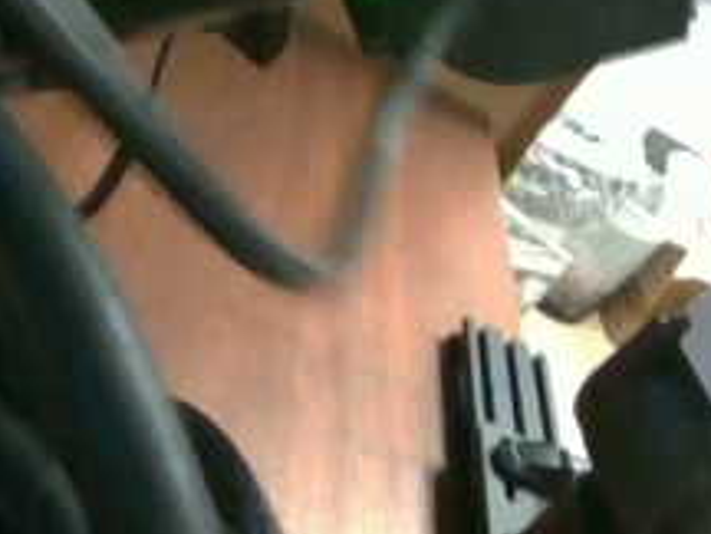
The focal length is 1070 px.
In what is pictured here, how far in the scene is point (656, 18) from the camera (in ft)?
0.795

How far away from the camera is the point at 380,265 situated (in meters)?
0.678

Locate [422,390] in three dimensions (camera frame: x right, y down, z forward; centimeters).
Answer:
(3.7, 7.0, 60.1)

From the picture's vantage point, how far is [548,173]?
2.033 m

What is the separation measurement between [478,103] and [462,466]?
0.471 metres

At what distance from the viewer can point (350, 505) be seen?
50.5cm

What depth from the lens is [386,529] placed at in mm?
505

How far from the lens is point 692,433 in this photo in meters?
0.398

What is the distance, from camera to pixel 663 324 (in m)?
0.428

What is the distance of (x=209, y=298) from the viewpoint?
565 mm

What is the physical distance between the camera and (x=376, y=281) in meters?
0.662

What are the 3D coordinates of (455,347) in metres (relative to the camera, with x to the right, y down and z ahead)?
(0.060, 0.050, 0.652)

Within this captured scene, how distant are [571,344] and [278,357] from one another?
1745mm

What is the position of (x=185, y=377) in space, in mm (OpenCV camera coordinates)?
(-83, 54, 513)

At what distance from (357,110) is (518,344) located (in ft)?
0.831
